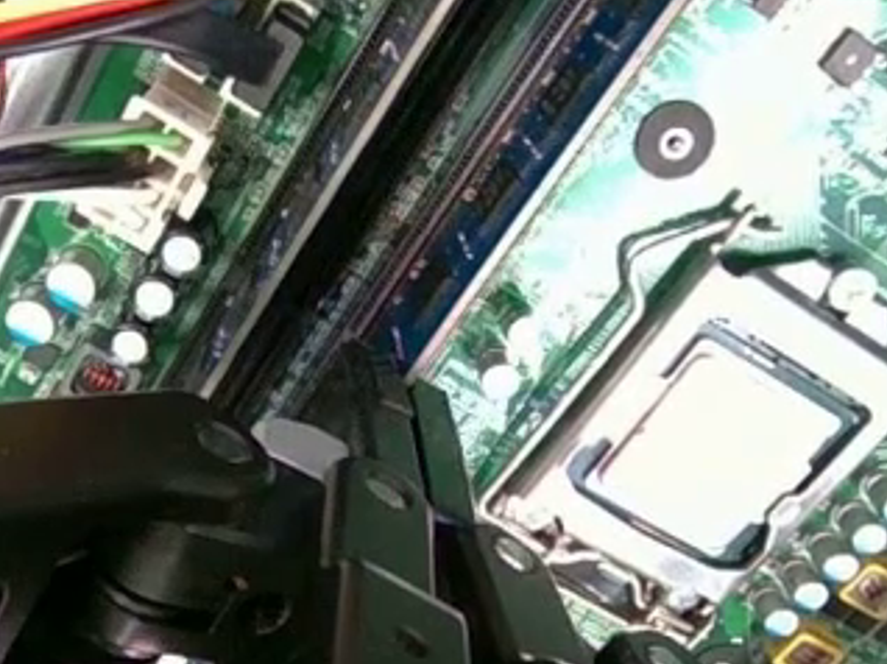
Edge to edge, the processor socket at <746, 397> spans 55 millimeters.
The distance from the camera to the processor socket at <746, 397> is 184 millimeters.
